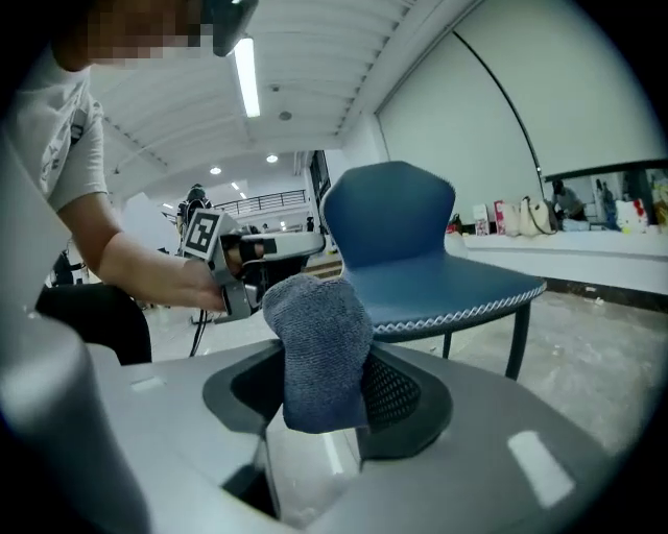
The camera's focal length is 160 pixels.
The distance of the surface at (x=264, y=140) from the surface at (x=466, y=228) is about 3.8 metres.
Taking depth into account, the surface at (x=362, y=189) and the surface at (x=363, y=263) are 0.3 metres apart.
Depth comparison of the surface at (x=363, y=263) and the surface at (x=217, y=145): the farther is the surface at (x=217, y=145).
